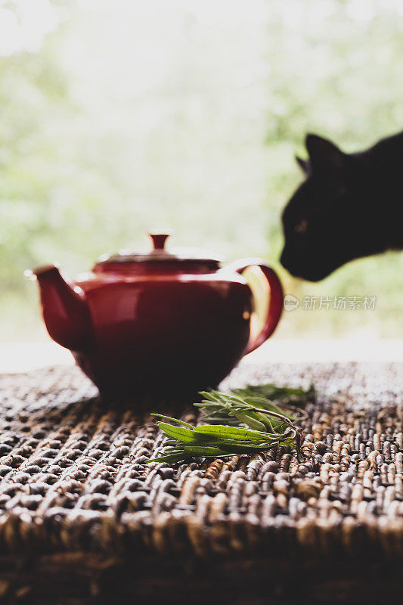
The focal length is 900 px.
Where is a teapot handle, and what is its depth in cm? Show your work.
Position in the image: (272, 302)
Endpoints: (259, 259), (267, 339)
Apparent size = √((267 − 259)² + (339 − 259)²) = 80 px
True size ≈ 7.7 cm
Depth = focal length × true size ÷ apparent size = 900 × 7.7 ÷ 80 = 86.6 cm
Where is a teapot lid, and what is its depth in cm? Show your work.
Position in the image: (156, 256)
Endpoints: (97, 261), (220, 258)
Apparent size = √((220 − 97)² + (261 − 258)²) = 123 px
True size ≈ 11.3 cm
Depth = focal length × true size ÷ apparent size = 900 × 11.3 ÷ 123 = 82.7 cm
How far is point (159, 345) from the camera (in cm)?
79.0
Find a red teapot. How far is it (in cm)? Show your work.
Position in the image: (156, 318)
Endpoints: (44, 320), (280, 313)
Apparent size = √((280 − 44)² + (320 − 313)²) = 236 px
True size ≈ 20.9 cm
Depth = focal length × true size ÷ apparent size = 900 × 20.9 ÷ 236 = 79.7 cm
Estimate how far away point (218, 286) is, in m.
0.81
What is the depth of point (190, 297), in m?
0.79
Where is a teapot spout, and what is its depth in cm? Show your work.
Position in the image: (63, 308)
Endpoints: (43, 267), (84, 350)
Apparent size = √((84 − 43)² + (350 − 267)²) = 93 px
True size ≈ 8.0 cm
Depth = focal length × true size ÷ apparent size = 900 × 8.0 ÷ 93 = 77.4 cm
